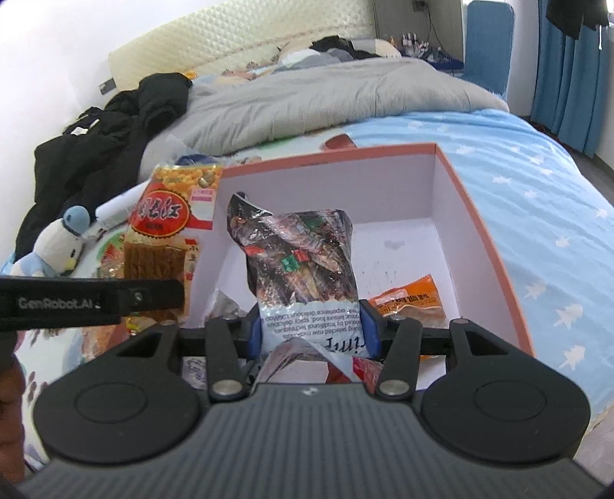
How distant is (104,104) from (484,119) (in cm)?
238.0

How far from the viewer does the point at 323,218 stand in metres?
0.152

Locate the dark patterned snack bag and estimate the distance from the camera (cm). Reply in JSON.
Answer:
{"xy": [297, 265], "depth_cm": 13.1}

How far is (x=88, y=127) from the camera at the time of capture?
1422 millimetres

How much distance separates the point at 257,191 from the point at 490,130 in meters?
0.542

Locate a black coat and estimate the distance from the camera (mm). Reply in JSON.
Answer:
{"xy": [111, 142], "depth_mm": 615}

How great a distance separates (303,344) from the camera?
0.335 ft

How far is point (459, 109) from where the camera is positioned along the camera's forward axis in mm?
592

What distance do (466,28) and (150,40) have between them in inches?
76.71

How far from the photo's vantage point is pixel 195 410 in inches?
1.83

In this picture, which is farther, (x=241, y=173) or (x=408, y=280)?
(x=241, y=173)

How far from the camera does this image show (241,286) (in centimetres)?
35.8

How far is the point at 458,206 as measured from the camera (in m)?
0.255

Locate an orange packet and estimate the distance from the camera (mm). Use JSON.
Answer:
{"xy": [413, 301], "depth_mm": 248}

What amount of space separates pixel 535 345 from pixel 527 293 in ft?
0.222

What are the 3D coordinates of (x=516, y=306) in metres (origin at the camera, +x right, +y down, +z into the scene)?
(0.127, 0.042, 0.140)

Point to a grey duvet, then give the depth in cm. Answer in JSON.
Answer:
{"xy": [326, 103], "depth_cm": 62.8}

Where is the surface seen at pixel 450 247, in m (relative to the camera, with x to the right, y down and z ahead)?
(0.158, 0.011, 0.297)

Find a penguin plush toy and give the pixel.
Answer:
(58, 245)

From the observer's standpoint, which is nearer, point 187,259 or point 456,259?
point 187,259

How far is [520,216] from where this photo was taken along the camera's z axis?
0.343 meters

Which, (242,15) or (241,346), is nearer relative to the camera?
(241,346)
